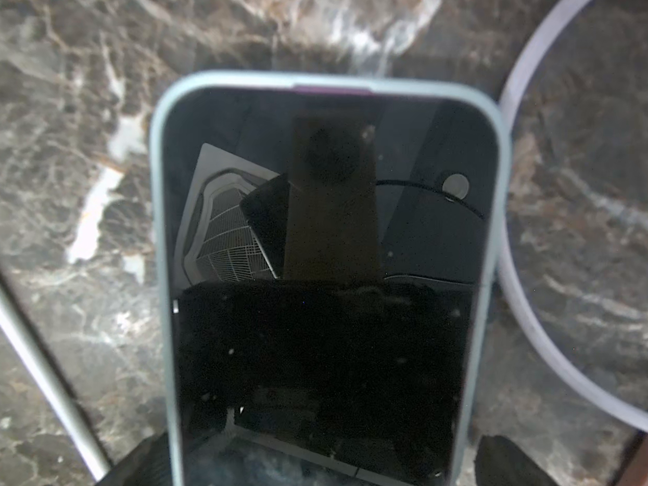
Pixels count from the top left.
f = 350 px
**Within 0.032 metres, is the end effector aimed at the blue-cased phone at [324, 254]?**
Nope.

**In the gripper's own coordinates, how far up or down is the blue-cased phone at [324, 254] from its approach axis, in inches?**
Up by 2.0 inches.

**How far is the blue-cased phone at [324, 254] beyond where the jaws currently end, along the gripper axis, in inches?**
0.3 inches.

